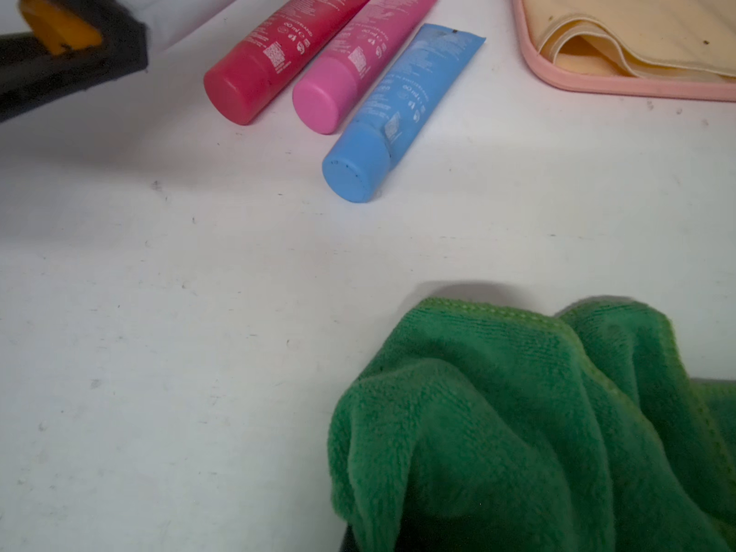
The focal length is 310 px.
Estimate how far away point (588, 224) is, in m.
0.16
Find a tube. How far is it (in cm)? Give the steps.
Location: (369, 150)
Edge pixels: (374, 90), (422, 125)
Apparent size = √((422 - 374)² + (125 - 90)²) = 59 px
Physical size ≈ 3.0 cm
Depth = focal length · physical size / apparent size = 310 · 3.0 / 59 = 15.8 cm
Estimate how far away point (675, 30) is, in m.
0.21
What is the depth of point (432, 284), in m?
0.14
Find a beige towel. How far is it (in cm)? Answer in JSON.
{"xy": [703, 41], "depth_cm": 20.7}
